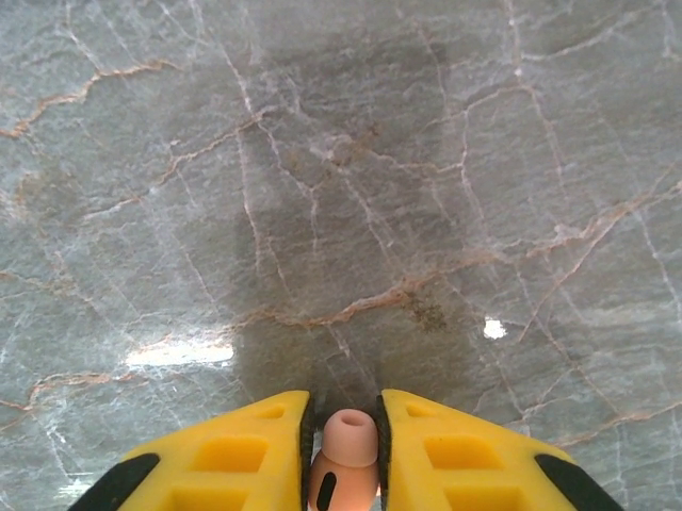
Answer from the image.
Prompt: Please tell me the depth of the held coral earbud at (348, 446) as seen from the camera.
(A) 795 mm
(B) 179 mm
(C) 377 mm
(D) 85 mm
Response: D

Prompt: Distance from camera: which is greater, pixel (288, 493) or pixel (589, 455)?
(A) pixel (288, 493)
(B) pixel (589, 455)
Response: B

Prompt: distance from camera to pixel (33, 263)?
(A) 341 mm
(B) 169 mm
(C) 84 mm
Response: C

